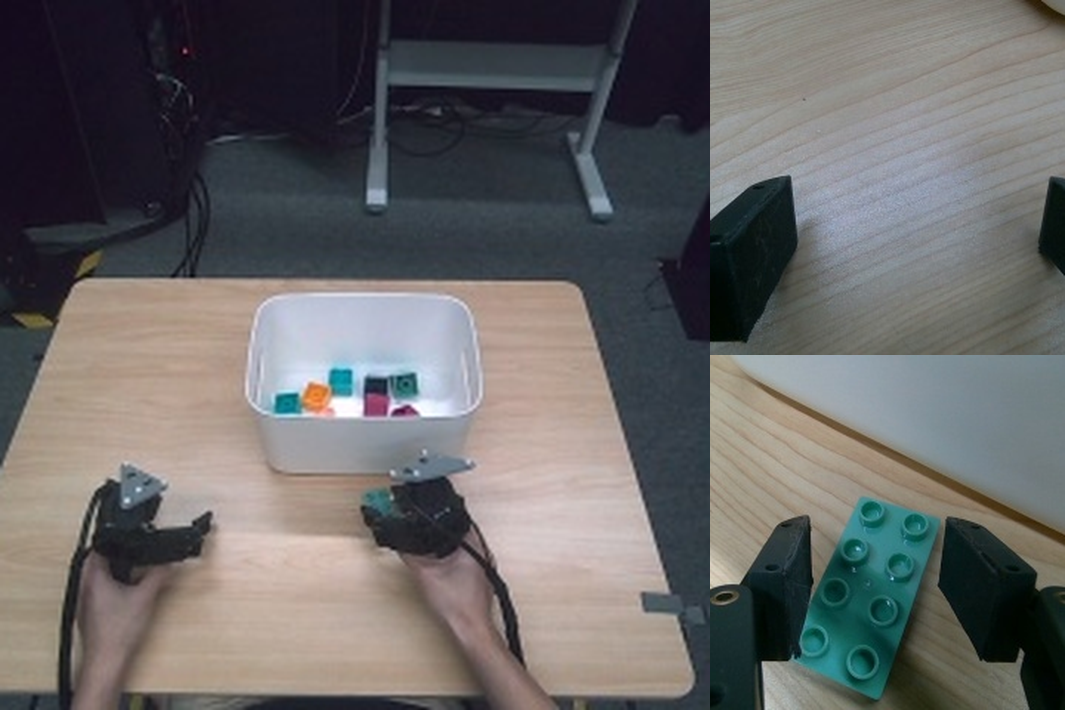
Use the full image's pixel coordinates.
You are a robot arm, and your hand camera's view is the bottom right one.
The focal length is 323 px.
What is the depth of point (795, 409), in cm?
16.4
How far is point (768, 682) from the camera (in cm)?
10.6
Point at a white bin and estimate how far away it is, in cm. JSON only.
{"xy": [1019, 437], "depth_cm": 8.8}
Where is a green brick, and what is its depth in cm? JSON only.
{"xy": [870, 599], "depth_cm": 10.4}
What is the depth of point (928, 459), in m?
0.12
